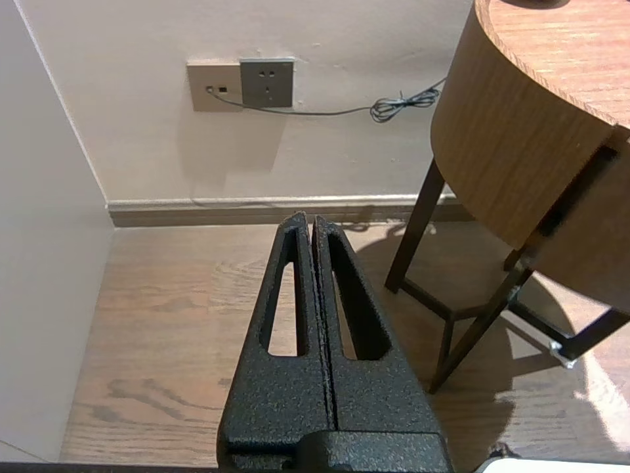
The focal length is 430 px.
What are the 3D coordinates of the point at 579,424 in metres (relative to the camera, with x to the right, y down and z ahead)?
(0.417, 0.297, 0.709)

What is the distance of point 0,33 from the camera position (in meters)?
0.488

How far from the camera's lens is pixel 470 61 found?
1.301 feet

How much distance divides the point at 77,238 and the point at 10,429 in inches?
12.41

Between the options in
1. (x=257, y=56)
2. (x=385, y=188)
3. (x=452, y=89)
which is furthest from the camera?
(x=385, y=188)

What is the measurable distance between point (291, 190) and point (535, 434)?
584 millimetres

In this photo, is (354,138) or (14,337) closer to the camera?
(14,337)

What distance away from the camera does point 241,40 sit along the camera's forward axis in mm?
608

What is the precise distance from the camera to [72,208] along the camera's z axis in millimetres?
672

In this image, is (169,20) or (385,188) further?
(385,188)

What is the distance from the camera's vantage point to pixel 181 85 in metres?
0.650

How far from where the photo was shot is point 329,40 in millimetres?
625

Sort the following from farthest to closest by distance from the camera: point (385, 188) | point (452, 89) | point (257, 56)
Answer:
point (385, 188) → point (257, 56) → point (452, 89)

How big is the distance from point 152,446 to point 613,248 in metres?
0.623

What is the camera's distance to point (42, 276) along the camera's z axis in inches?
22.41

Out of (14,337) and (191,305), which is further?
(191,305)

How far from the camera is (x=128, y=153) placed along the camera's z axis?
2.430ft

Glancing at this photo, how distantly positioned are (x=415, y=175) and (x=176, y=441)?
0.637 meters

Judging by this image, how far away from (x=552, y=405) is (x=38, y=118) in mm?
907

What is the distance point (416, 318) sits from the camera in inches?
32.20

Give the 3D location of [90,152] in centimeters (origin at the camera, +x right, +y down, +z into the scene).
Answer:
(-40.1, -15.1, 73.1)

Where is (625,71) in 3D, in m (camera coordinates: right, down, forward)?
(0.246, -0.131, 0.364)

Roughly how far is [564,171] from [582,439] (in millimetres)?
551
